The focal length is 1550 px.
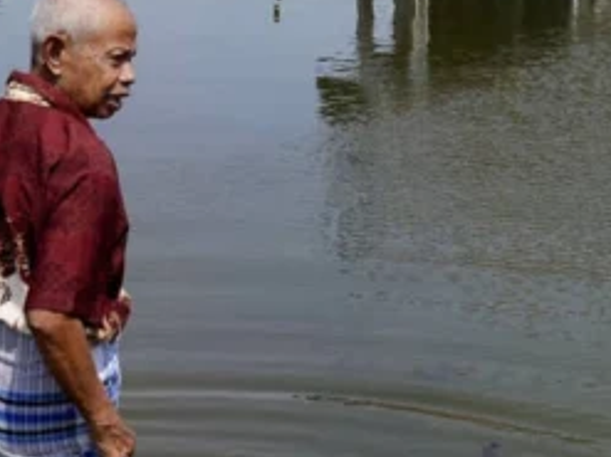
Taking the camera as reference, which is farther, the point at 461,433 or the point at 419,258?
the point at 419,258

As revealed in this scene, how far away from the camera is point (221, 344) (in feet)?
20.5

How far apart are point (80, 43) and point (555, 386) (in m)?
3.29

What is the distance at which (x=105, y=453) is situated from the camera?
3037 mm

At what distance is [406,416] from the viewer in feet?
18.2

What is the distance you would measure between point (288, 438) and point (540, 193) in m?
3.88

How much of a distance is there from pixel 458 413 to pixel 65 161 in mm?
2950

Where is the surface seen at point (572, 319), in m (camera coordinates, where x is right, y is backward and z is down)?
(1.13, -6.62, 0.39)

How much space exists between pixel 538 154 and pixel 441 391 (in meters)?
4.34

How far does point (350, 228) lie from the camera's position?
8.09 m

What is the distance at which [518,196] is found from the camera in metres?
8.76

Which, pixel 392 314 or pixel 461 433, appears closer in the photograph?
pixel 461 433

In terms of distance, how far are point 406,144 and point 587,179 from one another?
57.5 inches

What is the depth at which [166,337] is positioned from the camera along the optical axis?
631 centimetres

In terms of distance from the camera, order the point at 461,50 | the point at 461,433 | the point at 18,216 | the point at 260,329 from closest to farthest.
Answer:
1. the point at 18,216
2. the point at 461,433
3. the point at 260,329
4. the point at 461,50

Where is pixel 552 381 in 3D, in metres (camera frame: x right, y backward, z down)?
(0.93, -5.88, 0.58)

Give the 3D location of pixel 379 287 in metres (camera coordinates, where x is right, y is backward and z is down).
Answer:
(0.33, -7.03, 0.27)

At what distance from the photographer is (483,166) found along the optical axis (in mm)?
9490

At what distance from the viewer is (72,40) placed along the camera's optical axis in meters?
2.98

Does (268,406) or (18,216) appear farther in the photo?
(268,406)

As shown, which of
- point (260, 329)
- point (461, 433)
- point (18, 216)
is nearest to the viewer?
point (18, 216)

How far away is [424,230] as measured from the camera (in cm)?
802

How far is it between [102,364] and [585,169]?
6.67 metres
